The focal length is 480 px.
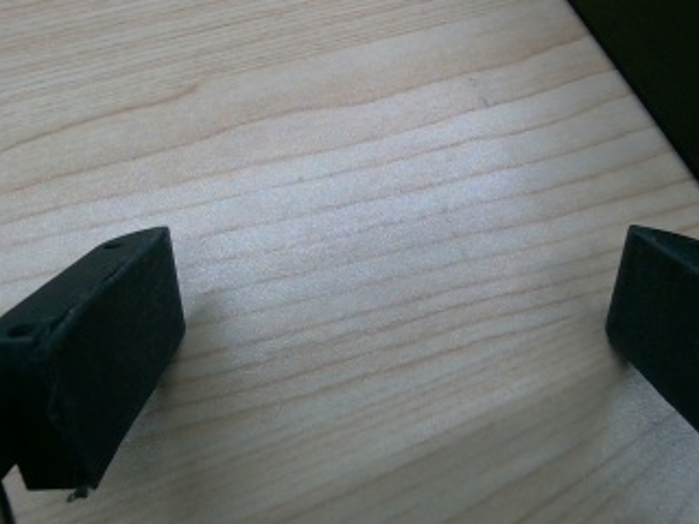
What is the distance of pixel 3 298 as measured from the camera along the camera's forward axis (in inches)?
4.02

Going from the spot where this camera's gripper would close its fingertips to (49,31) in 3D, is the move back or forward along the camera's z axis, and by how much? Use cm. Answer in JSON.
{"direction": "forward", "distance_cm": 2.1}

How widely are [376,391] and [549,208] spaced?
5.8cm

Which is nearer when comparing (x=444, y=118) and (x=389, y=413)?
(x=389, y=413)

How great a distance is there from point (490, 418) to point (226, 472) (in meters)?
0.051

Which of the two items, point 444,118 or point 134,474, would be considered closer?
point 134,474

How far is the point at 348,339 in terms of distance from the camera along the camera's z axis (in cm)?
9.7

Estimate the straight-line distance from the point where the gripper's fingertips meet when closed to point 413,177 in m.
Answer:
0.022

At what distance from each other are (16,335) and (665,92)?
0.136m

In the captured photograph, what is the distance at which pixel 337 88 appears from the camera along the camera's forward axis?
0.403 feet

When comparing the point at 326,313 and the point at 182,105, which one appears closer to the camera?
the point at 326,313

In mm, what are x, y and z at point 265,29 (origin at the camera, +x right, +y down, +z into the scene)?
(-23, -64, 131)

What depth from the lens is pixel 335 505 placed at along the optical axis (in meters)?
0.085

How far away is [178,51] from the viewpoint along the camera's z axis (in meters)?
0.129

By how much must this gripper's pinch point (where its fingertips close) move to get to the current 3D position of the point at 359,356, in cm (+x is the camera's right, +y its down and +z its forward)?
(-1.1, 1.7, -1.5)

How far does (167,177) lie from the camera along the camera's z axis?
0.372 feet

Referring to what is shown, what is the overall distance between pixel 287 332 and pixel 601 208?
7.7cm

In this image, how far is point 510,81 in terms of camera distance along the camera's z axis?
0.123 metres

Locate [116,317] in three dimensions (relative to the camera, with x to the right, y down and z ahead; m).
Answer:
(-0.032, 0.008, 0.067)

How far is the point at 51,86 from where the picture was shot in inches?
4.92

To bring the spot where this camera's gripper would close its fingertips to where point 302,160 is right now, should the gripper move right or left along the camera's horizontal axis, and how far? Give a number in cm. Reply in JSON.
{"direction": "left", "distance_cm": 2.4}

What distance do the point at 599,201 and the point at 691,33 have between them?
40 millimetres

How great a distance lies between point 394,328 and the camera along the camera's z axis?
0.321 ft

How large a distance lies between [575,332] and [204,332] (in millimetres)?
77

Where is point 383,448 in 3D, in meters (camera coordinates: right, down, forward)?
(0.006, 0.035, 0.089)
